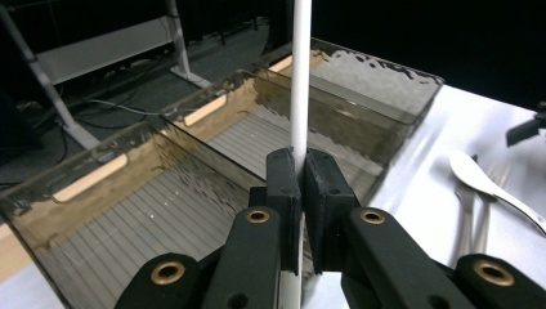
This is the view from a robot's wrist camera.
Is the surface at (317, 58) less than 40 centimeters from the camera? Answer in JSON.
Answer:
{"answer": false}
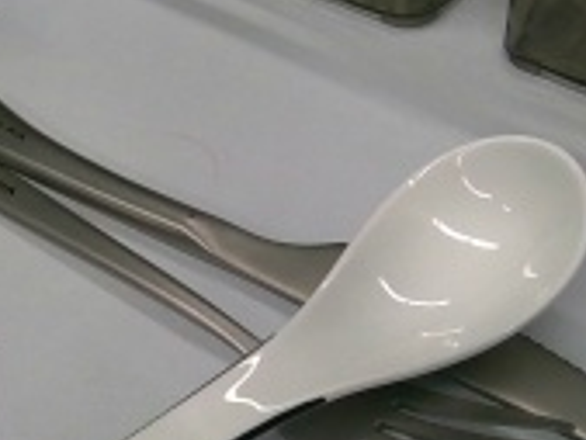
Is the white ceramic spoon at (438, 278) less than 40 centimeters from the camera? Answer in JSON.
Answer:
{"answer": true}
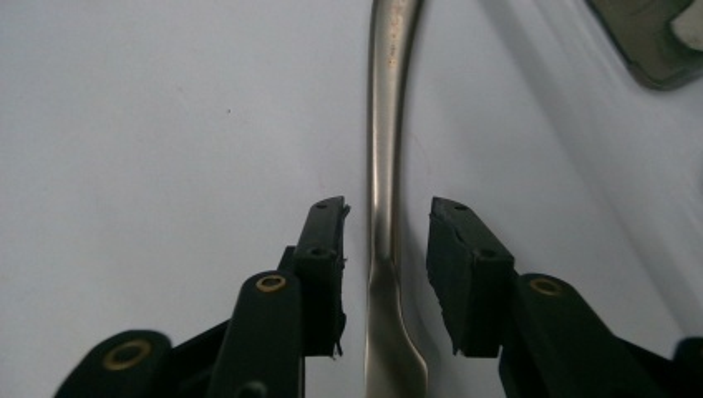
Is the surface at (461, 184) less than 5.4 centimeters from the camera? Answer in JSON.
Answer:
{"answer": false}
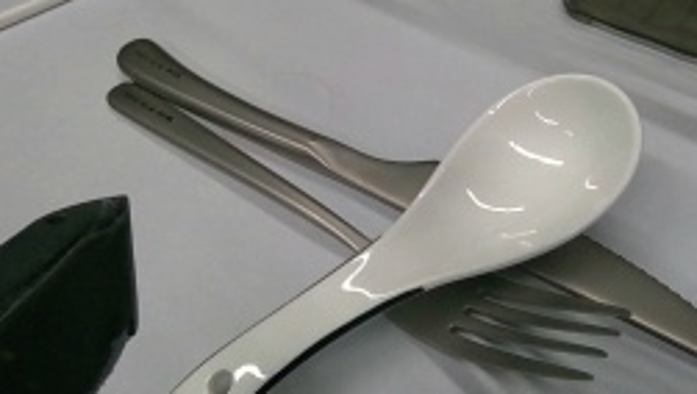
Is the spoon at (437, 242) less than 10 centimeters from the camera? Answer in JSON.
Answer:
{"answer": false}
